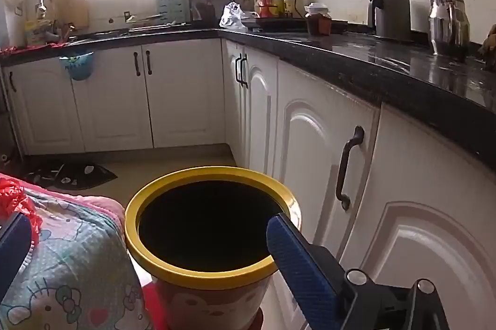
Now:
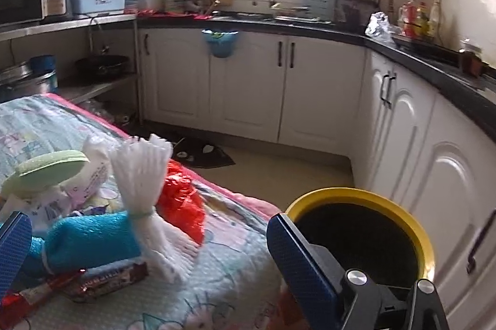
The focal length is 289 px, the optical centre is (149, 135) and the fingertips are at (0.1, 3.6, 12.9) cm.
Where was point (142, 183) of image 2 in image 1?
out of view
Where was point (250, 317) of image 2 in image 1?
[114, 300]
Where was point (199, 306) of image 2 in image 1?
[40, 291]
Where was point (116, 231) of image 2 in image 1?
out of view
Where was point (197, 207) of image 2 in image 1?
[28, 211]
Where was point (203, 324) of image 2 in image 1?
[49, 306]
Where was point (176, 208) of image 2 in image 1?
[9, 214]
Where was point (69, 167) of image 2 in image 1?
out of view
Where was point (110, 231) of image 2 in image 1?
out of view
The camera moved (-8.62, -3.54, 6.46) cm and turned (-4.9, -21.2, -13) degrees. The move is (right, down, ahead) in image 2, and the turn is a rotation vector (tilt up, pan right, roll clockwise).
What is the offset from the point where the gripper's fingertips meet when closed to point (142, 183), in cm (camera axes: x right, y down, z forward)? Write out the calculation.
In image 1: out of view, so can't triangulate
Depth ≈ 23.3 cm
Right of the camera = (x - centre x) * depth / focal length = (142 - 149) * 23.3 / 289 = -0.6 cm
Down from the camera = (y - centre y) * depth / focal length = (183 - 135) * 23.3 / 289 = 3.9 cm
From the fingertips = (right, down, depth) - fingertips = (-0.6, 3.9, 23.3) - (0.1, 3.6, 12.9) = (-0.7, 0.3, 10.4) cm
Between the fingers? no
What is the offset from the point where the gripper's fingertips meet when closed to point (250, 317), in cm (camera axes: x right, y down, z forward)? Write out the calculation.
In image 1: (114, 300)
Lens distortion: too large to triangulate
Depth ≈ 27.7 cm
Right of the camera ≈ 11.9 cm
Down from the camera ≈ 21.5 cm
From the fingertips = (right, down, depth) - fingertips = (11.9, 21.5, 27.7) - (0.1, 3.6, 12.9) = (11.8, 17.9, 14.8) cm
Between the fingers? no
